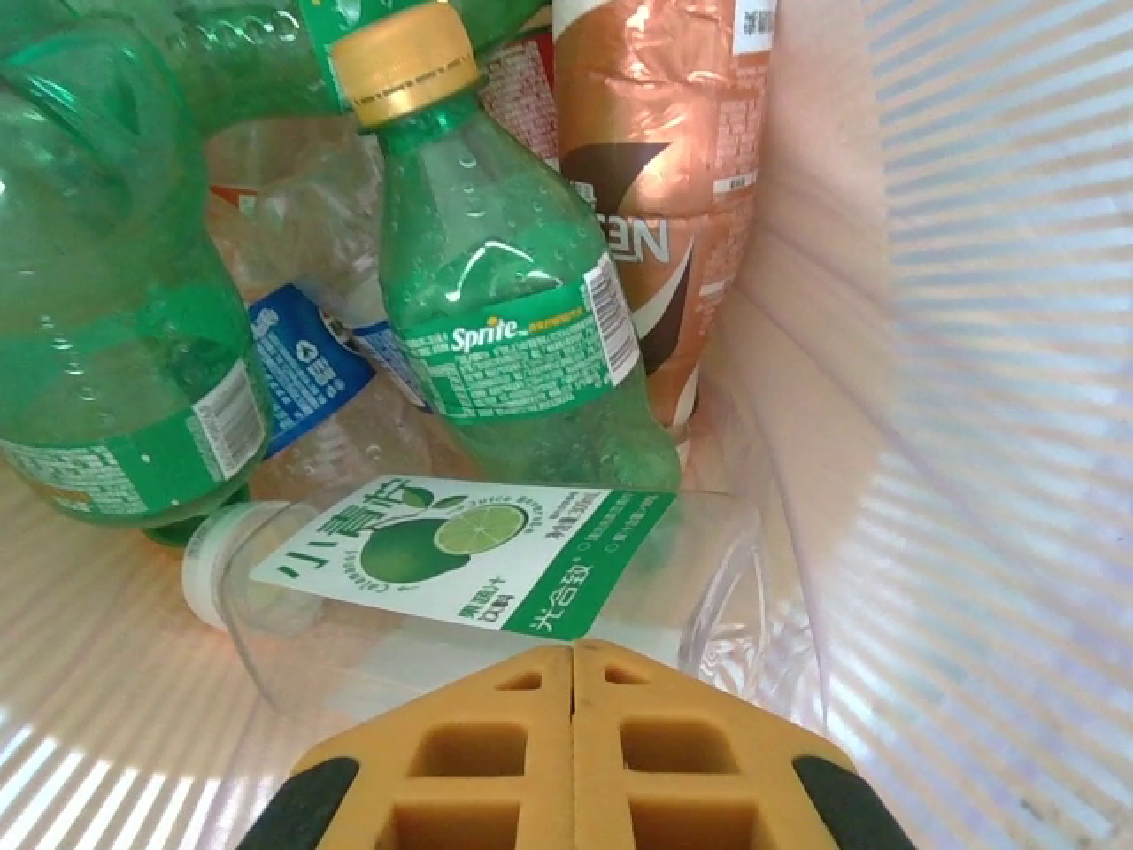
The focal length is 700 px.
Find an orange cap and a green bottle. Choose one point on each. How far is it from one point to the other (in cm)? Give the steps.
Orange cap: at (402, 62), depth ≈ 14.4 cm
Green bottle: at (505, 301), depth ≈ 16.2 cm
Difference across the image ≈ 5.1 cm
Depth difference = 16.2 − 14.4 = 1.8 cm
Straight-line distance = √(difference across the image² + depth difference²) = √(5.1² + 1.8²) = 5.4 cm
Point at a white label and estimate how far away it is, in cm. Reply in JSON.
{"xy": [231, 417], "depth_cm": 16.2}
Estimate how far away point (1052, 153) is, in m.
0.12
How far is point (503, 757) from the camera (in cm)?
7.2
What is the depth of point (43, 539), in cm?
17.3
